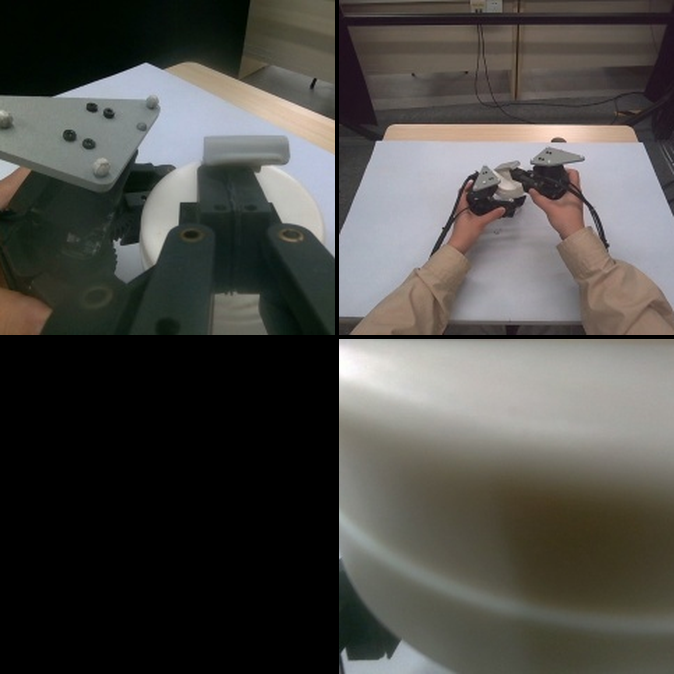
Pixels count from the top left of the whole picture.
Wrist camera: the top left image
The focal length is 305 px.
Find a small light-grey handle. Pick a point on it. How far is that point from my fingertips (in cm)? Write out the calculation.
Where the fingertips would meet: pixel (218, 184), depth ≈ 11.2 cm
Small light-grey handle: pixel (245, 150), depth ≈ 10.2 cm
Ahead = object depth − fingertip depth = 10.2 − 11.2 = -1.0 cm
Right of the fingertips ≈ 0.8 cm
Down from the fingertips ≈ -1.2 cm
Straight-line distance = √(ahead² + right² + down²) = √((-1.0)² + 0.8² + (-1.2)²) = 1.8 cm
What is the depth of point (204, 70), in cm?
56.4
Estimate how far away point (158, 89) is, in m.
0.461
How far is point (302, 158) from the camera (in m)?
0.337
